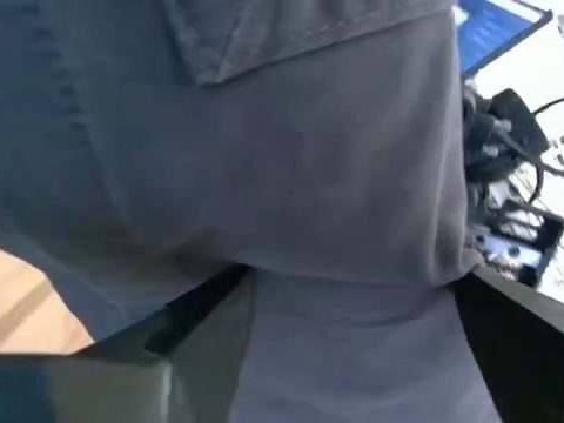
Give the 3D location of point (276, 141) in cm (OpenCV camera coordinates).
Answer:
(-0.1, -1.5, 8.3)

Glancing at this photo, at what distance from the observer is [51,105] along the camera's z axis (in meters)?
0.088

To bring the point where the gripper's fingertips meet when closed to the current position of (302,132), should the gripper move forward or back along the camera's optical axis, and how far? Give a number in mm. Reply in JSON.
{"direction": "back", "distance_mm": 26}

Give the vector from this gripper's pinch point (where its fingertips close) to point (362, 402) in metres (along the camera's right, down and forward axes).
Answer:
(0.003, 0.040, 0.008)

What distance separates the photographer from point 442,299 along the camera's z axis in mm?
103

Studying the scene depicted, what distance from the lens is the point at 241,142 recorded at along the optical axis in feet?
0.276

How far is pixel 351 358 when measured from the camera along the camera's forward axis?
109 mm

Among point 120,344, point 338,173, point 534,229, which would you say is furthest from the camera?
point 534,229

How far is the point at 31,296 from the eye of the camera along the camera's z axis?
39.6 cm

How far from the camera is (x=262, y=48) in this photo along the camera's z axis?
0.254ft

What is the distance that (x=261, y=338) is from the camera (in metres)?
0.111

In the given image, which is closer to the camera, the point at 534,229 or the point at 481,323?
the point at 481,323

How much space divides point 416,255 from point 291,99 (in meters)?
0.048

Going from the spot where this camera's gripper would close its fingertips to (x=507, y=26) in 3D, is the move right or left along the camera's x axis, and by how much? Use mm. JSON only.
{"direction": "right", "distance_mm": 290}

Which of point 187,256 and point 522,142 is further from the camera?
point 522,142

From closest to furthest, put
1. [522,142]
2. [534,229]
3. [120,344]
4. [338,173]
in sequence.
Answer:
[120,344] < [338,173] < [534,229] < [522,142]

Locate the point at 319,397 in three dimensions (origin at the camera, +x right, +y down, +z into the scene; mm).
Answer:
(12, 57, 116)

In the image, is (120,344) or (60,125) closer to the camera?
(120,344)

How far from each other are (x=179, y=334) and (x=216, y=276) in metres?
0.027

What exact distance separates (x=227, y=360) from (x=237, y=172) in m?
0.041

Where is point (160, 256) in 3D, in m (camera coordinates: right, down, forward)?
(-0.031, 0.012, 0.101)

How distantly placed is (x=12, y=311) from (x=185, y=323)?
39.0cm

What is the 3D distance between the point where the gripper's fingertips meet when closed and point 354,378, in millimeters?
31

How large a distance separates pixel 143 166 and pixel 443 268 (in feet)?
0.256

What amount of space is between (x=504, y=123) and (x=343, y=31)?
0.827ft

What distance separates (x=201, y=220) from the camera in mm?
93

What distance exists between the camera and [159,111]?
0.277 feet
